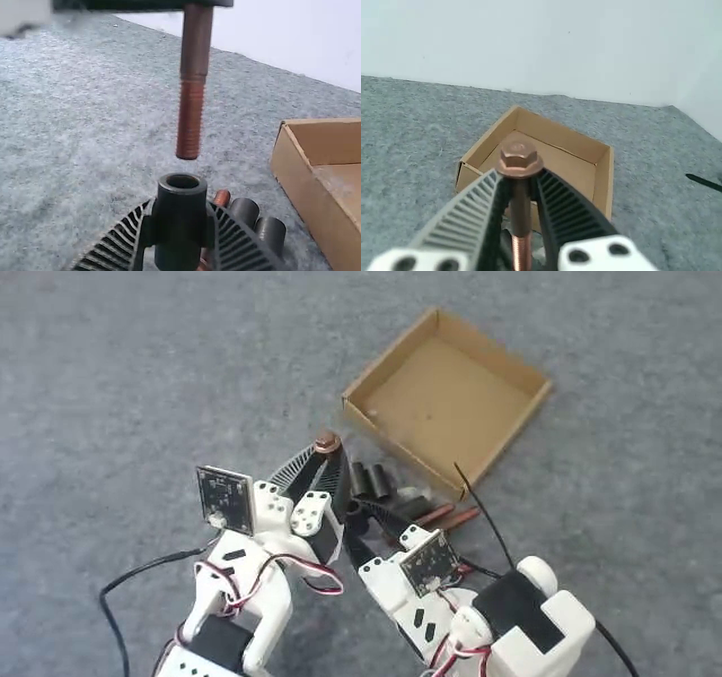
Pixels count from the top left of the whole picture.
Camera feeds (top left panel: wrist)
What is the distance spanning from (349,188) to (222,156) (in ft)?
0.331

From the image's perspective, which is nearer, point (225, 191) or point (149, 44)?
point (225, 191)

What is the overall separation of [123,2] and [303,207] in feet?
0.526

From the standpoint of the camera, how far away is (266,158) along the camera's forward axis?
0.258 m

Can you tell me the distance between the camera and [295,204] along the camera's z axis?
204 millimetres

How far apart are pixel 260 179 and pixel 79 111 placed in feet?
0.608

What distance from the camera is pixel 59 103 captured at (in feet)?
1.042

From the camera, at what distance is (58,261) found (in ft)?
0.530

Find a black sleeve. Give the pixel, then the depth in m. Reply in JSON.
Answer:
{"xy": [178, 242], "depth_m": 0.112}

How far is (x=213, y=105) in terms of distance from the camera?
13.40 inches

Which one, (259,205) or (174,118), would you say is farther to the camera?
(174,118)

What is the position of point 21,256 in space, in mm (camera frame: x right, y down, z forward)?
(-84, 64, 166)

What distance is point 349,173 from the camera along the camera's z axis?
240mm

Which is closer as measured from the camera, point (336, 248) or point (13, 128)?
point (336, 248)

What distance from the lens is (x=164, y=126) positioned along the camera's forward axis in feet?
0.960

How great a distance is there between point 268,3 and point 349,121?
11.14 inches

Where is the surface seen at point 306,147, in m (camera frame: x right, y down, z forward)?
(0.098, 0.009, 0.232)

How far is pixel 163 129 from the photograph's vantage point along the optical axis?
0.943 ft
